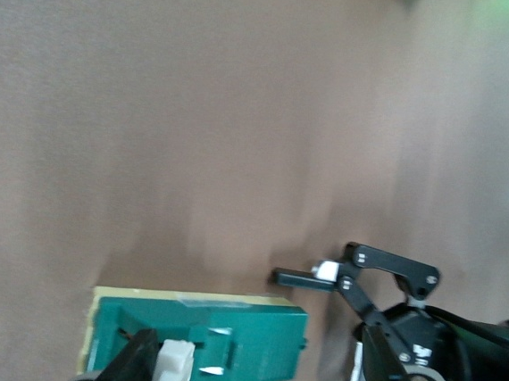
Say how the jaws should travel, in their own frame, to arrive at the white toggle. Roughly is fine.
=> Left: 3 cm, down: 0 cm, back: 3 cm.
